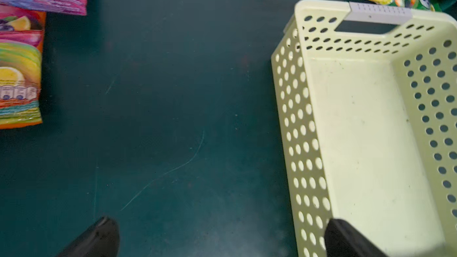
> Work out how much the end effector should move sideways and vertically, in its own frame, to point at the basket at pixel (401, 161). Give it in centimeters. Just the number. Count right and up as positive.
22.4, -9.2
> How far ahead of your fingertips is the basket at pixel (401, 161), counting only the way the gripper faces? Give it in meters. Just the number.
0.154
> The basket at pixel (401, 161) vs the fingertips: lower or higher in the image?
higher
